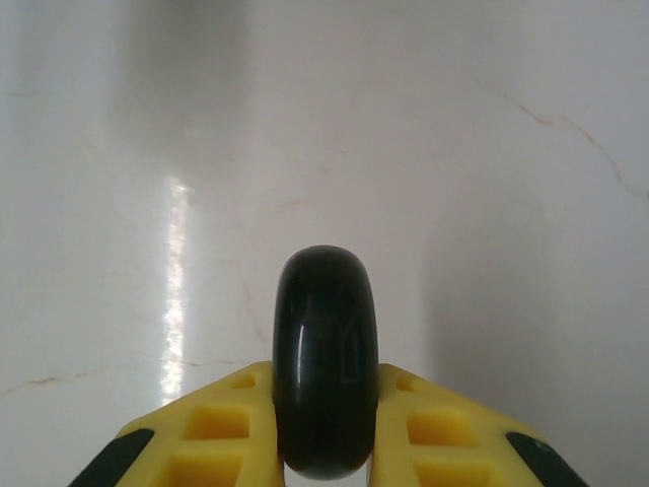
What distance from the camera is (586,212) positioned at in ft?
0.539

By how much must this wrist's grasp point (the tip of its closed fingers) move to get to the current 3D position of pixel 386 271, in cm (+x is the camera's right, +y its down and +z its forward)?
(2.6, -2.2, 7.9)

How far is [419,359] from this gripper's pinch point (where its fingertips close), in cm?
8.5

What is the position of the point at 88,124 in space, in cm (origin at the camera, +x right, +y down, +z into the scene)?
(-11.8, -6.0, 19.9)

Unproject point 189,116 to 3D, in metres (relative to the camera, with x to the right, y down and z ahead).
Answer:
(-0.065, -0.062, 0.192)

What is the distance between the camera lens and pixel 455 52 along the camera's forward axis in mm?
177

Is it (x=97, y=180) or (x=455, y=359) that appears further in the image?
(x=97, y=180)

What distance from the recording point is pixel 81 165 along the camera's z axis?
19.8cm

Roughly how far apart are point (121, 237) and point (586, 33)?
230mm

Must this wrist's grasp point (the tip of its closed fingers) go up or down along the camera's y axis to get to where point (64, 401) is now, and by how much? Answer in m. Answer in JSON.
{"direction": "down", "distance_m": 0.041}

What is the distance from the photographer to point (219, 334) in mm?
180

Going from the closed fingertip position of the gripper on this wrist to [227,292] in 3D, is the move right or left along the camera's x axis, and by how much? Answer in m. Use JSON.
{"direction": "left", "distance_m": 0.045}

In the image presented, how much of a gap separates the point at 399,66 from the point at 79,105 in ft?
0.526

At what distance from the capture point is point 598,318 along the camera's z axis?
0.525ft

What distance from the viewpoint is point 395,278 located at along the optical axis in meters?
0.172

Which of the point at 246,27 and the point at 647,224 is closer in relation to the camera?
the point at 647,224

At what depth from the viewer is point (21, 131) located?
20.4cm

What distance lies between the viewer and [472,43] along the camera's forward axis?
0.177 meters

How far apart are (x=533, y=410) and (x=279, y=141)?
0.518 feet

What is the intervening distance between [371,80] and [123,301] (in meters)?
0.155

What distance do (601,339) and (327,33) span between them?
0.585 feet

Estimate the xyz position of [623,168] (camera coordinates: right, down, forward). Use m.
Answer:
(0.125, -0.031, 0.164)

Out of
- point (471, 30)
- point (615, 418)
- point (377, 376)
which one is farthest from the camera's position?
point (471, 30)

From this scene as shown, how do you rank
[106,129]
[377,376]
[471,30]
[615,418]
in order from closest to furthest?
[377,376], [615,418], [471,30], [106,129]

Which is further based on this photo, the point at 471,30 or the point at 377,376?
the point at 471,30

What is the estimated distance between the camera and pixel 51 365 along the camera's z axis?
19.0cm

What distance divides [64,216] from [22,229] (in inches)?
0.94
